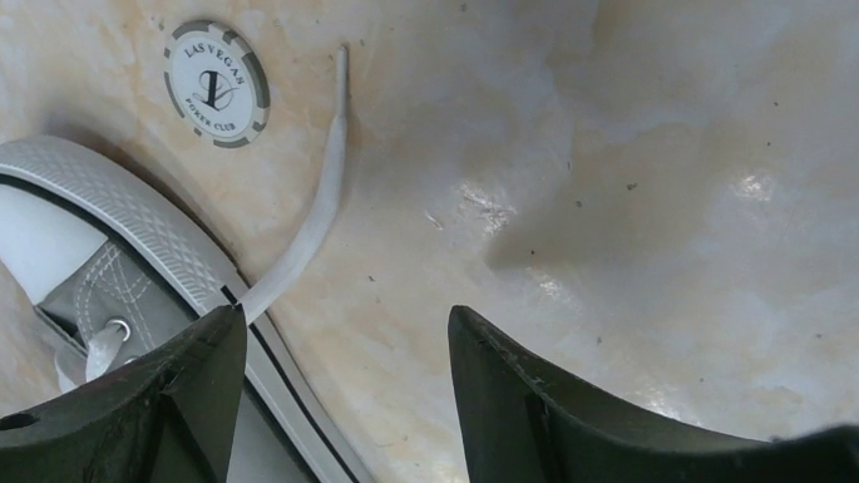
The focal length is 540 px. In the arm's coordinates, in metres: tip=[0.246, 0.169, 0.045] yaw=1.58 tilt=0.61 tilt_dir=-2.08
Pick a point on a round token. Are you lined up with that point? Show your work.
Round token: at (215, 74)
Where the gripper would land if lowered straight down: (398, 259)
Gap right in the image ≈ -0.062 m
Gap up in the image ≈ 0.051 m
Image right, in the arm's axes = (cos(yaw), sin(yaw)) = (cos(1.58), sin(1.58)) = (-0.009, 1.000)
Image up, in the arm's axes = (-sin(yaw), cos(yaw)) = (-1.000, -0.009)
Move = gap right × image right + gap up × image up = -0.062 × (-0.009, 1.000) + 0.051 × (-1.000, -0.009) = (-0.050, -0.062) m
New position = tip + move = (0.246, 0.169) + (-0.050, -0.062) = (0.196, 0.107) m
Distance to move = √((-0.050)² + (-0.062)²) = 0.080 m
Lined up (within 0.02 m)? 0.080 ≥ 0.02, so no
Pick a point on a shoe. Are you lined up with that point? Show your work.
Shoe: at (119, 269)
Where the gripper would land if lowered straight down: (398, 259)
Gap right in the image ≈ -0.091 m
Gap up in the image ≈ -0.016 m
Image right, in the arm's axes = (cos(yaw), sin(yaw)) = (cos(1.58), sin(1.58)) = (-0.009, 1.000)
Image up, in the arm's axes = (-sin(yaw), cos(yaw)) = (-1.000, -0.009)
Move = gap right × image right + gap up × image up = -0.091 × (-0.009, 1.000) + (-0.016) × (-1.000, -0.009) = (0.017, -0.091) m
New position = tip + move = (0.246, 0.169) + (0.017, -0.091) = (0.263, 0.078) m
Distance to move = √(0.017² + (-0.091)²) = 0.093 m
Lined up (within 0.02 m)? 0.093 ≥ 0.02, so no
